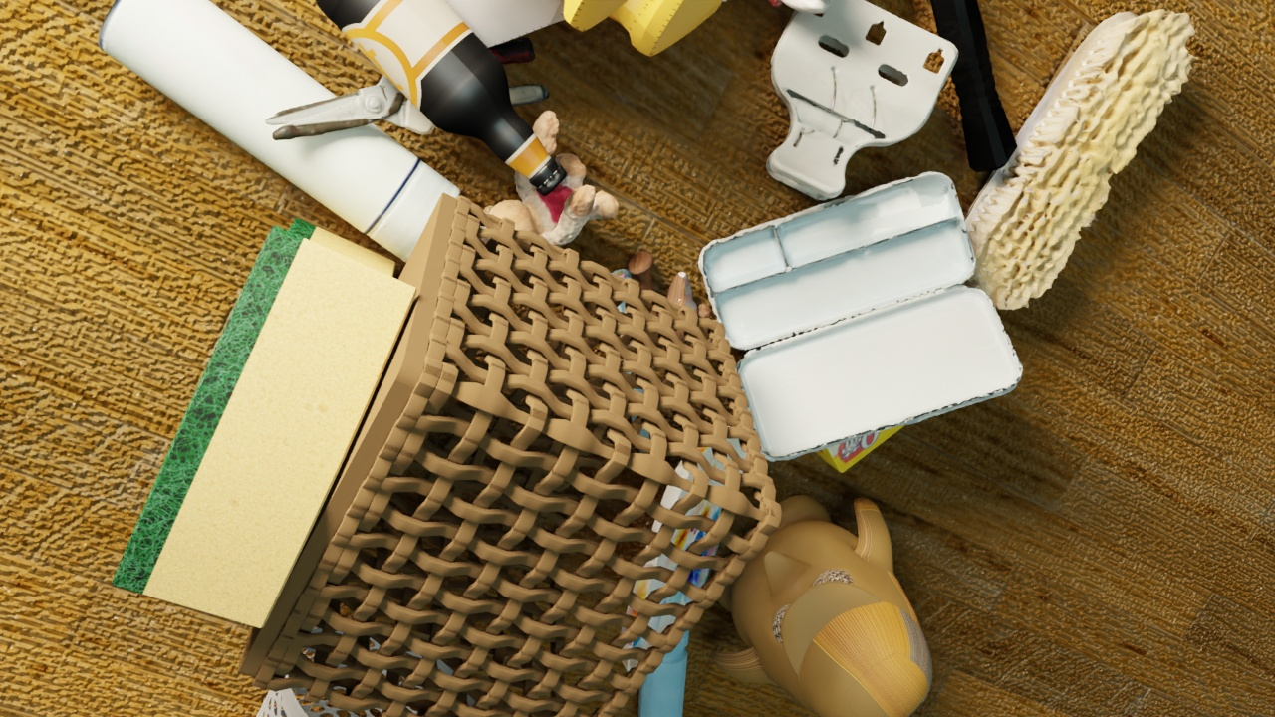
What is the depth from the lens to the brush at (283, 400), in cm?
55.8
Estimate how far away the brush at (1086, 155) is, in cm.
75.9
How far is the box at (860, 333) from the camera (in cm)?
70.6
